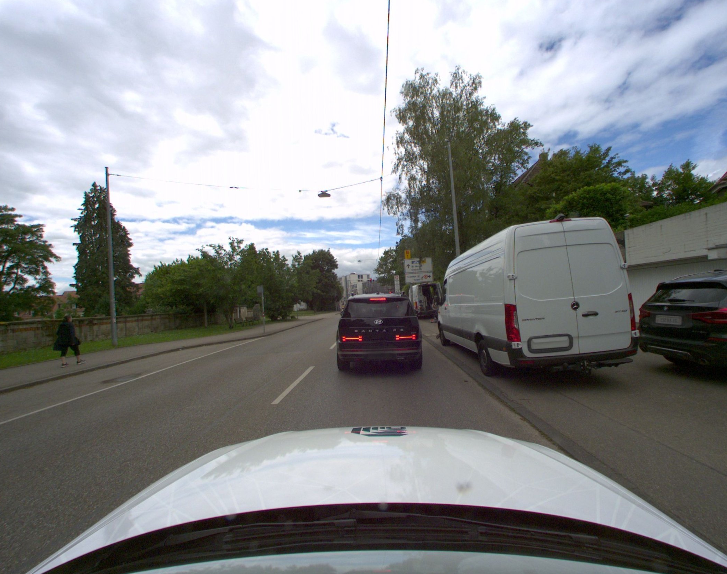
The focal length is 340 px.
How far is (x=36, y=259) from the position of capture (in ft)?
137

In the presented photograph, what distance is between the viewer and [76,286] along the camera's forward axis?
45553 mm

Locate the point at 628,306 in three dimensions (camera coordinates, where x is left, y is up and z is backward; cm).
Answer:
(-400, -29, -493)

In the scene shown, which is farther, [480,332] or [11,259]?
[11,259]

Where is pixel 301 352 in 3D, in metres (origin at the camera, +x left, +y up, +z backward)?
(1.93, -2.03, -10.46)

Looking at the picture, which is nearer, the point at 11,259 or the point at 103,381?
the point at 103,381

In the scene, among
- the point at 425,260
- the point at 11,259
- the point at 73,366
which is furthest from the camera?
the point at 11,259

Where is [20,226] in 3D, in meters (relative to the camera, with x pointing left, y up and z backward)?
(39.65, 6.89, -40.44)

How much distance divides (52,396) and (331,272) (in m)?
54.5

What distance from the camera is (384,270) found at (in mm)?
65005

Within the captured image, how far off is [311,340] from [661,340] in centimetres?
1125

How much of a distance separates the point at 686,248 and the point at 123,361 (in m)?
18.3

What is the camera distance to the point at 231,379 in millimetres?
7206

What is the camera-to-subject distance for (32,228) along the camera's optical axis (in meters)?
41.9

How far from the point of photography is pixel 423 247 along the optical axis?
23522 millimetres

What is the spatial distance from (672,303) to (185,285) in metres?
27.3

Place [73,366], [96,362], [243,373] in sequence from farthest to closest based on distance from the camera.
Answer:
[96,362]
[73,366]
[243,373]

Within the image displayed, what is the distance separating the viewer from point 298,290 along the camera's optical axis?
35633 millimetres

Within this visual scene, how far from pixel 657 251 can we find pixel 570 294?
8813mm

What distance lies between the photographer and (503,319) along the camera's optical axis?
17.0ft

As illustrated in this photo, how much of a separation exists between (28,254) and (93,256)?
6578 mm

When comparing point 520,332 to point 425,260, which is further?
point 425,260

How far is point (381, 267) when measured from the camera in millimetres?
63599
